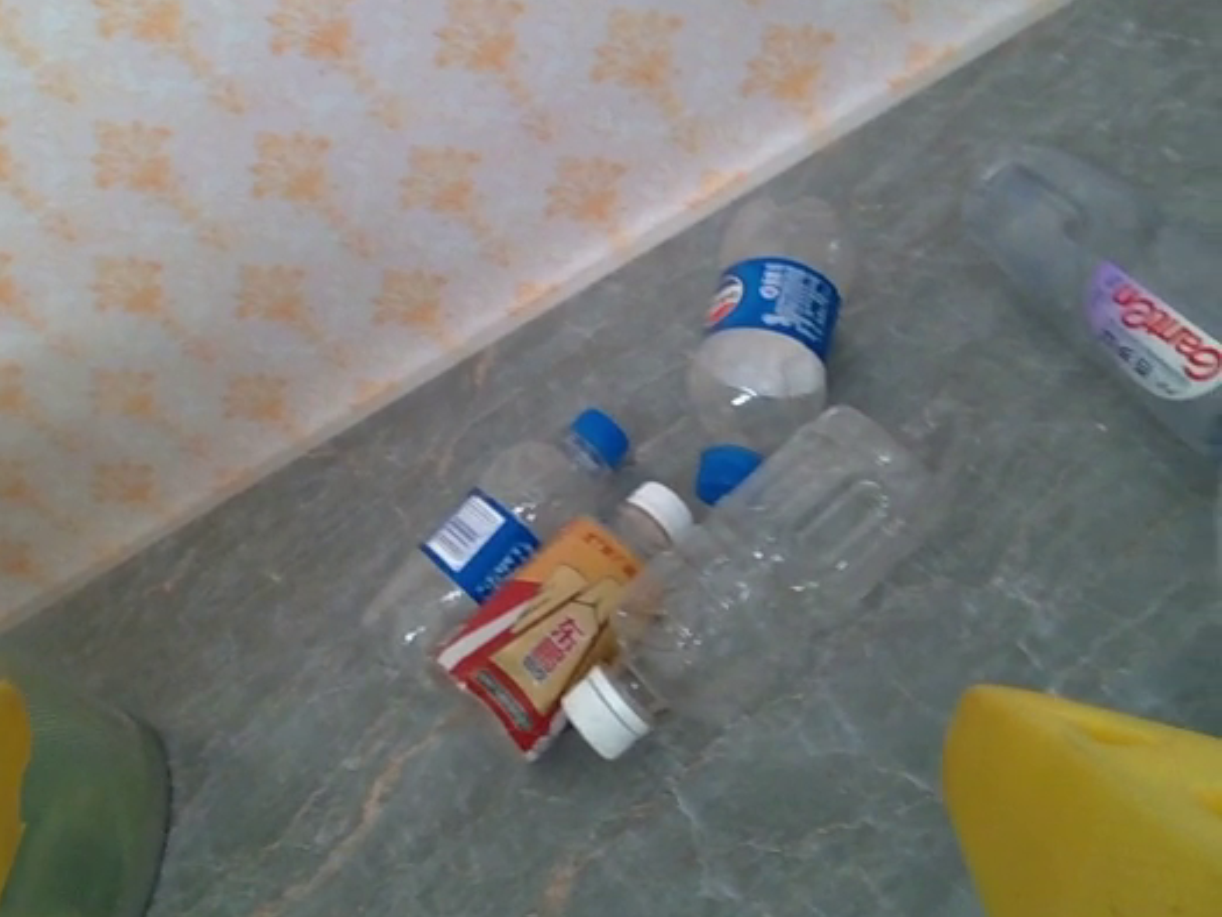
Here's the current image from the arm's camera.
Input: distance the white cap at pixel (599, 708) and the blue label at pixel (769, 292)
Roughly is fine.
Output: 20 centimetres
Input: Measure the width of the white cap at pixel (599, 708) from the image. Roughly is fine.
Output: 3 centimetres
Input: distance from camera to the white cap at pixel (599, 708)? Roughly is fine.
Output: 34 centimetres
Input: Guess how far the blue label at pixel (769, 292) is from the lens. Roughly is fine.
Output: 41 centimetres
